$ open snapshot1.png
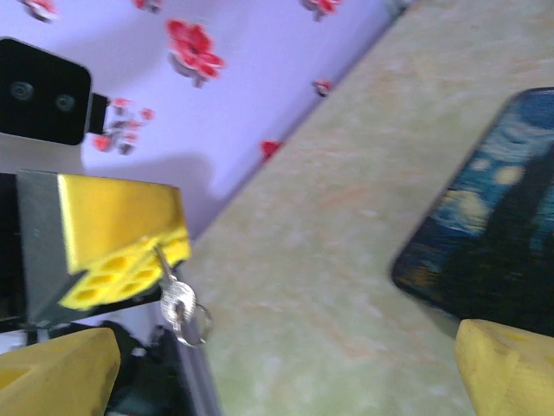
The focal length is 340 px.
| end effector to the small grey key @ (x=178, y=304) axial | 24mm |
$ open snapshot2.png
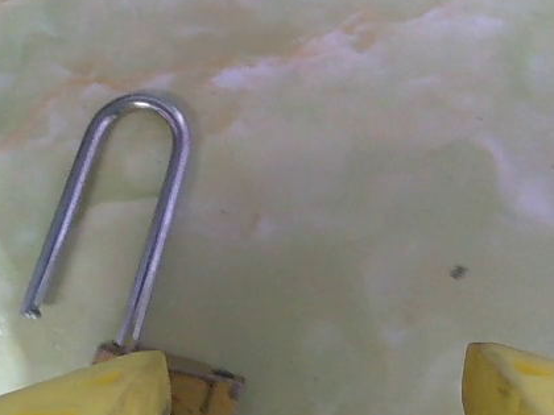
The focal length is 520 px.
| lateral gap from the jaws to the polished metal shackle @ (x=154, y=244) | 36mm left |
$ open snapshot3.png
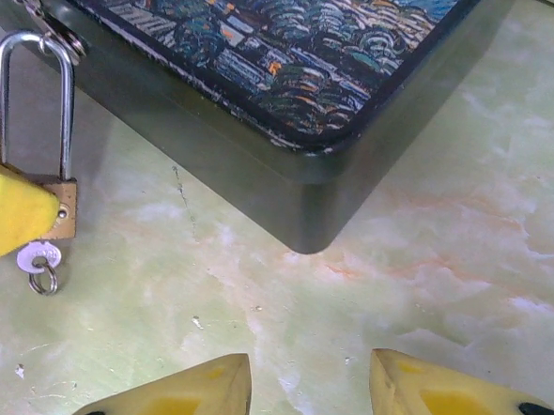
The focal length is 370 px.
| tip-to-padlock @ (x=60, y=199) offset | 102mm left; 19mm up; 72mm forward |
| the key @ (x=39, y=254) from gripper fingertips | 136mm |
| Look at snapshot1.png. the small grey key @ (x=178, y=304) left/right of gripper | Left |
